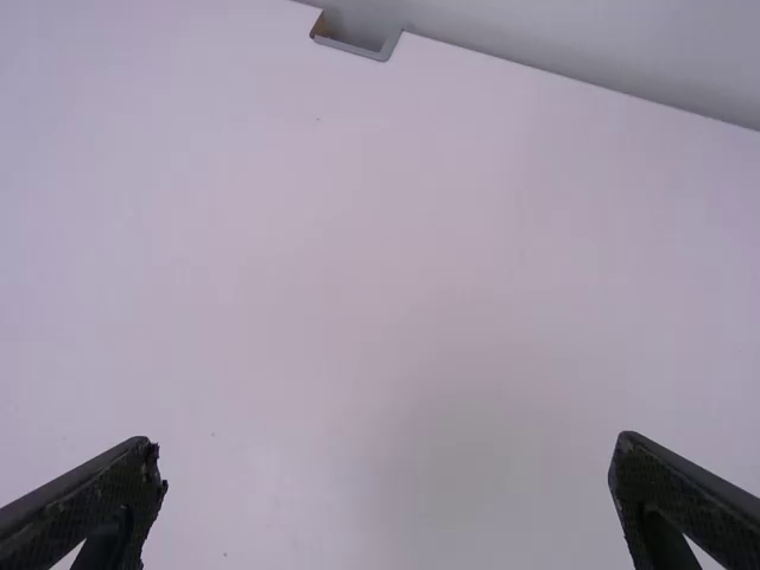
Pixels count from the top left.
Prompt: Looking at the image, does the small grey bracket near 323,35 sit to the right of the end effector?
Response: no

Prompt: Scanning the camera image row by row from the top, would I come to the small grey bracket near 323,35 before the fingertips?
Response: Yes.

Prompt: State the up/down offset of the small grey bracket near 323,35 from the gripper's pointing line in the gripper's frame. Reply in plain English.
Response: I'd say 9.4 cm up.

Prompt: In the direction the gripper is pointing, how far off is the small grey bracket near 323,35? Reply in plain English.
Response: That'd be 33.2 cm.

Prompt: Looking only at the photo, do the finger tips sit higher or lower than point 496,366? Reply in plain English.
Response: The finger tips are lower in the photo.

